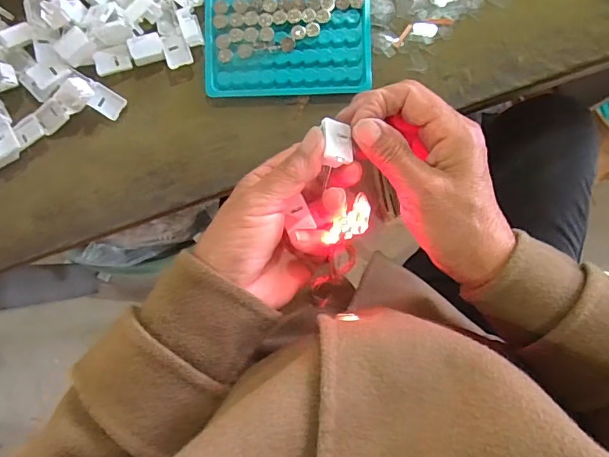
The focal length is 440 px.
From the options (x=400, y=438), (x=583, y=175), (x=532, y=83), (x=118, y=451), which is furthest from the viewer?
(x=583, y=175)

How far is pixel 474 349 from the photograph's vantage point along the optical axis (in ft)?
0.717

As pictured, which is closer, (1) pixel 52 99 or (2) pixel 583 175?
(1) pixel 52 99

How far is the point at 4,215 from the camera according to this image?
355 millimetres

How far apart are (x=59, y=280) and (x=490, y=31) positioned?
0.910 m

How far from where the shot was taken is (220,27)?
349mm

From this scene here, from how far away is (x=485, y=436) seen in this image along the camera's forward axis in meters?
0.174

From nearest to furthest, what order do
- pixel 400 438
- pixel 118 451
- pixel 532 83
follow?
pixel 400 438, pixel 118 451, pixel 532 83

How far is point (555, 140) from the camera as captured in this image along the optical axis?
386 millimetres

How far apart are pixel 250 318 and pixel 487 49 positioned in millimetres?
272

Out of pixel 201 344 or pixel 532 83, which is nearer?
pixel 201 344

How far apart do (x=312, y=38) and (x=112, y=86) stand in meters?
0.163

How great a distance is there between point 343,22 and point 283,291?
0.711 feet

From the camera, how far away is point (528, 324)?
0.810 ft

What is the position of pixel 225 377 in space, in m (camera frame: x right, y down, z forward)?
(-0.047, 0.089, 0.265)

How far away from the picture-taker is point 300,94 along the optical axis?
0.349 m

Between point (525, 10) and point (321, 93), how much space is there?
17.1 cm

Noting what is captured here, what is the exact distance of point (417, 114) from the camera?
25.2 centimetres

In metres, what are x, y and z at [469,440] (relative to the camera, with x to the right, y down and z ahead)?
(0.067, 0.086, 0.176)

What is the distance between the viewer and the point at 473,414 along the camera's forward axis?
0.186 m

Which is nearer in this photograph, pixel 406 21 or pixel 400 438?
pixel 400 438

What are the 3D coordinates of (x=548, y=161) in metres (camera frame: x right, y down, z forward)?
(0.217, -0.059, 0.381)

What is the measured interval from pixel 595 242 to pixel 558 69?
2.662 ft
